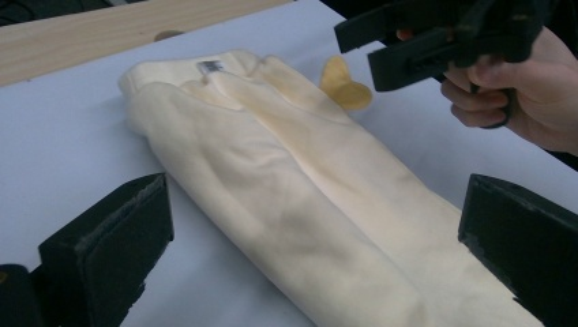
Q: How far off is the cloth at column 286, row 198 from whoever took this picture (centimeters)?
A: 17.0 cm
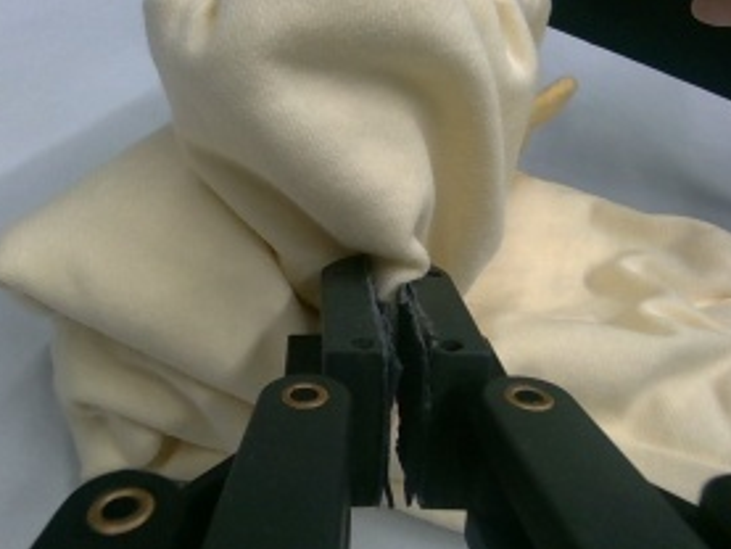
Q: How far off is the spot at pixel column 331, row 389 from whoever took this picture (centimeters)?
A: 7.2 cm
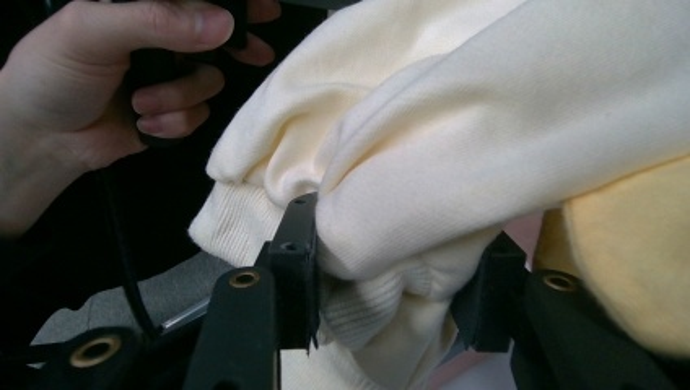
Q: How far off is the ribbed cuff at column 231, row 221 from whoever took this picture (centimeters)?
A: 12.8 cm
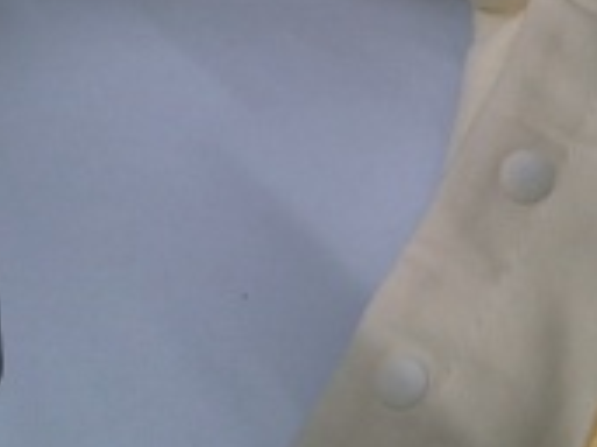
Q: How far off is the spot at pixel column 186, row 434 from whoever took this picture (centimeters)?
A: 15.8 cm
